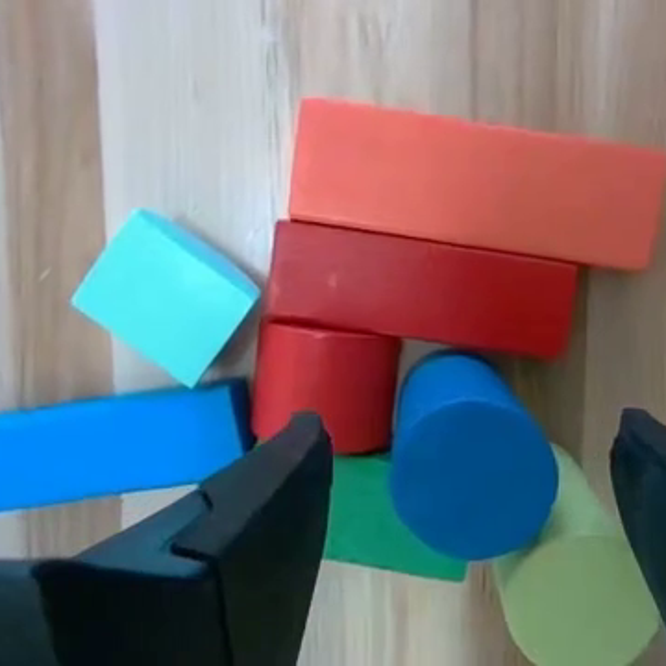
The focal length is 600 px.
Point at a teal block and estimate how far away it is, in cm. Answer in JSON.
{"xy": [165, 295], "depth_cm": 14.5}
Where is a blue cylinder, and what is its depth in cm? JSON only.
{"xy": [463, 454], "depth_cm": 10.7}
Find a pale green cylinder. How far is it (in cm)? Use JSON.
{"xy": [585, 592], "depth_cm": 11.0}
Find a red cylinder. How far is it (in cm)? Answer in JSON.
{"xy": [326, 378], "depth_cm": 14.7}
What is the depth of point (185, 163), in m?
0.159
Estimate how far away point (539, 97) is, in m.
0.156
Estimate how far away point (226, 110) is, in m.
0.157
